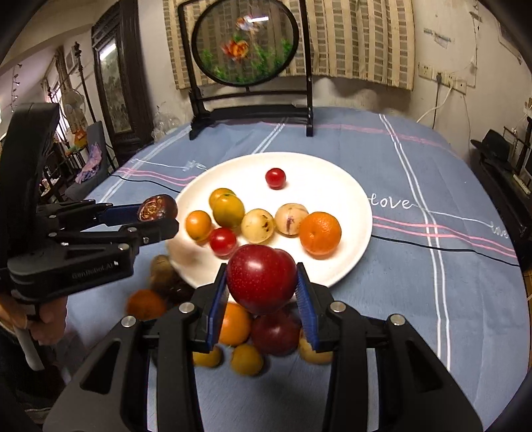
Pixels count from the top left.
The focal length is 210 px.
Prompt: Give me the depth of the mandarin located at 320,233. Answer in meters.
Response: 0.192 m.

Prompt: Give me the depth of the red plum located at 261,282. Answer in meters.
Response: 0.092 m.

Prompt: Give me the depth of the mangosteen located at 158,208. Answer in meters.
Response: 0.161 m.

